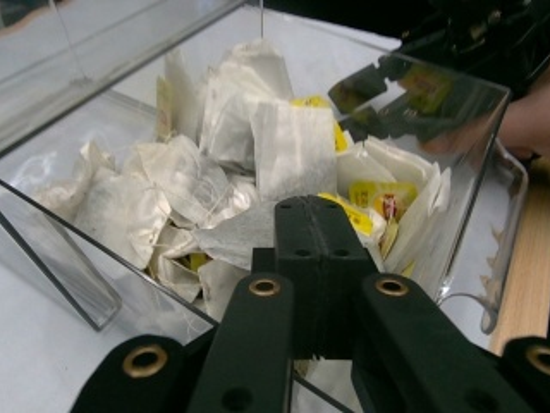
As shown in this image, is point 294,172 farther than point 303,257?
Yes

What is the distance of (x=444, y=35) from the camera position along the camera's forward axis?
0.773ft

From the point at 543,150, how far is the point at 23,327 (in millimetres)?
300

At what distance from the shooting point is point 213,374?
2.01 inches

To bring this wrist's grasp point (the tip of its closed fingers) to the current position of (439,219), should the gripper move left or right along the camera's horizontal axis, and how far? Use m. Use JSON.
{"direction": "right", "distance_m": 0.056}

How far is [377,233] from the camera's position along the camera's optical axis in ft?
0.501

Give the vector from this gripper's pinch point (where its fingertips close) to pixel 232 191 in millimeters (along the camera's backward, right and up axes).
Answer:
(-50, -26, 14)

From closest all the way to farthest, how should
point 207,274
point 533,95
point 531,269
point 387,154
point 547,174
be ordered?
point 207,274
point 387,154
point 533,95
point 531,269
point 547,174

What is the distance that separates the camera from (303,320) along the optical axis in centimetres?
8.4

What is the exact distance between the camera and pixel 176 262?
0.148 meters

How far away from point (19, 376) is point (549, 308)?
282 mm

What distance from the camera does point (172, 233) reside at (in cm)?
15.4

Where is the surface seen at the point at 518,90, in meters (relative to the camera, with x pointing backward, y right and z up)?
(-0.208, 0.135, 0.065)

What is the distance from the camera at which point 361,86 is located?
0.194m

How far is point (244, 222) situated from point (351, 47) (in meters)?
0.108

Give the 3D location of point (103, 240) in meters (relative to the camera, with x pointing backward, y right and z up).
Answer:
(-0.151, -0.070, -0.014)

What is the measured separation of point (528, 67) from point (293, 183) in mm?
143

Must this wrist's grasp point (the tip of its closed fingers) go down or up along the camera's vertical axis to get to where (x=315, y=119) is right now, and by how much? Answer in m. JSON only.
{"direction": "up", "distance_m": 0.049}

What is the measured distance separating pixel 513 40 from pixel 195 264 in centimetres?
19.3

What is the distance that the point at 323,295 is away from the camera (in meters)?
0.083

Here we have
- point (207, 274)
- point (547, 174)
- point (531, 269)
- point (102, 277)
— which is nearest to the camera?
point (207, 274)

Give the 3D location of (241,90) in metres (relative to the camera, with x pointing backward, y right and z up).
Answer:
(-0.186, -0.017, 0.058)

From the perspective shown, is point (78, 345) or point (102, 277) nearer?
point (102, 277)

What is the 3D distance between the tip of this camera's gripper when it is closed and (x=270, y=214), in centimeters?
2.3

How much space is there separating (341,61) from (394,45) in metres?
0.224

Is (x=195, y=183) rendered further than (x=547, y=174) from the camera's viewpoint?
No

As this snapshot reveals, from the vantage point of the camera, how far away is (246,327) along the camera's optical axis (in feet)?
0.199
